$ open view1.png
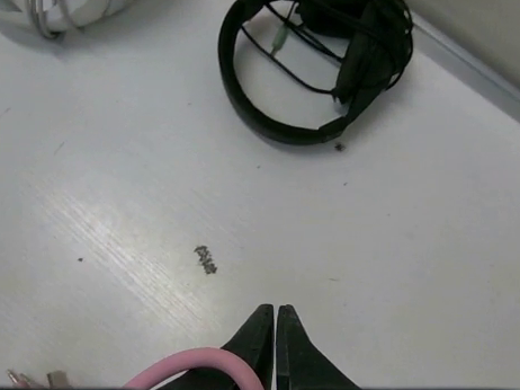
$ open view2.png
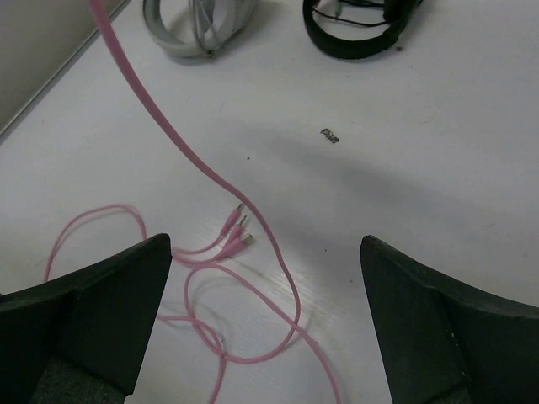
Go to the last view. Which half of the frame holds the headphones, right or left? right
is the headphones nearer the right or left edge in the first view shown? right
